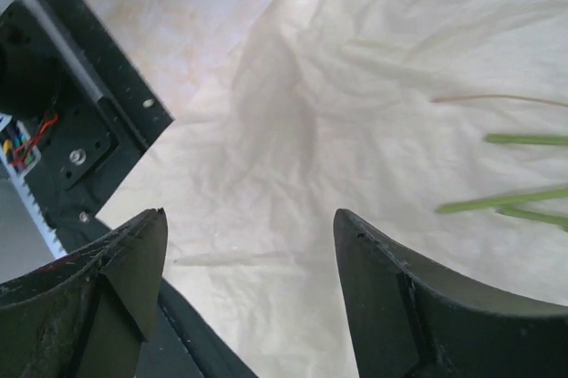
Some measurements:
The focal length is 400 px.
To get the green stem seen at (567, 222) over to the paper seen at (411, 22), would it have to go right or left in the image?
[A] right [B] left
B
Would moving the gripper ahead by 3 cm carry its fingertips past the green stem seen at (567, 222)?
[A] No [B] Yes
A
To get to the green stem seen at (567, 222), does the paper seen at (411, 22) need to travel up or down in the frame?
[A] down [B] up
A
